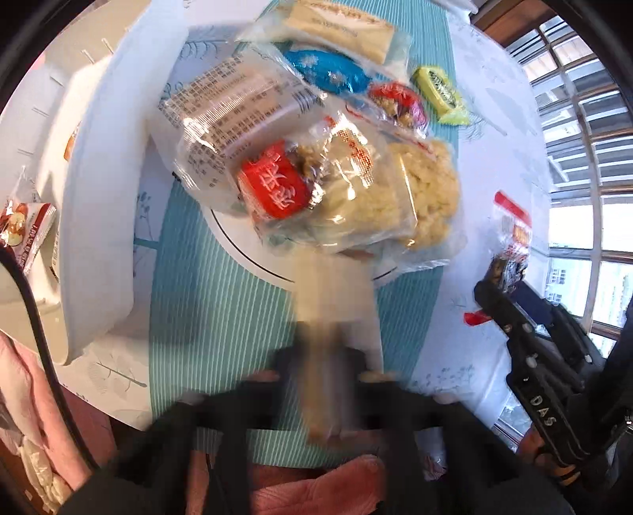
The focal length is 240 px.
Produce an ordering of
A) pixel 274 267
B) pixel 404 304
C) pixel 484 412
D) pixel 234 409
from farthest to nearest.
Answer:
pixel 484 412
pixel 404 304
pixel 274 267
pixel 234 409

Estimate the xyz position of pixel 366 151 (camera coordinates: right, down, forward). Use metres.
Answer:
(0.026, -0.060, 0.112)

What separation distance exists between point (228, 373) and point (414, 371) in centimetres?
15.9

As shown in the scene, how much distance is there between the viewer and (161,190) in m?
0.15

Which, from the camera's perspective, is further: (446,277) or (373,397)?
(446,277)

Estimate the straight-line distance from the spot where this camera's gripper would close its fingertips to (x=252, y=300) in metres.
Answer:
0.06

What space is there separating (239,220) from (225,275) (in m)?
0.04

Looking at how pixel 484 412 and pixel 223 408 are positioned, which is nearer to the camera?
pixel 223 408

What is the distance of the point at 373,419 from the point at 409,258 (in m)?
0.13

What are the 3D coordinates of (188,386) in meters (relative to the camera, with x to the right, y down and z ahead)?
(-0.104, 0.097, 0.164)

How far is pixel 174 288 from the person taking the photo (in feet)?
0.52

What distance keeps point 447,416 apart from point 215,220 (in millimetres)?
168

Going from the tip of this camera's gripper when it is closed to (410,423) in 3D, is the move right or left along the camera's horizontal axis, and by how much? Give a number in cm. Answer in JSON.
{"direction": "right", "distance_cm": 2.7}

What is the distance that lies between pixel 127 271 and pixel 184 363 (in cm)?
8.4

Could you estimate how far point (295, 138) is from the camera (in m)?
0.11

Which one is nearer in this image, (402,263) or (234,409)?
(234,409)

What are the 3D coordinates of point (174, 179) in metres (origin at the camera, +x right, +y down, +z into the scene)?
(-0.105, -0.067, 0.151)

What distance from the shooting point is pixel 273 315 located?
171 mm

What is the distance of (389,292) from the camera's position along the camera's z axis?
182mm

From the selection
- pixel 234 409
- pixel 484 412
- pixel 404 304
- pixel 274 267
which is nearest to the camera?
pixel 234 409

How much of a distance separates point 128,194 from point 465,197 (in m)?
0.28

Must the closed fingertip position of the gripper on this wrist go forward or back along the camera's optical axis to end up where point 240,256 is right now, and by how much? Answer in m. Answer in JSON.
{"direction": "forward", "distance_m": 0.032}

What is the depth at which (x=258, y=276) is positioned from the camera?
0.17 meters

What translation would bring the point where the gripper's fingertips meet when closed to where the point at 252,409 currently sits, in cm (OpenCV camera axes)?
(-1.8, 0.7, -6.8)

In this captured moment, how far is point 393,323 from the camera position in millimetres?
186

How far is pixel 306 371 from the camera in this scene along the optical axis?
0.305 ft

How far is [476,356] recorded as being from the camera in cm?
20.6
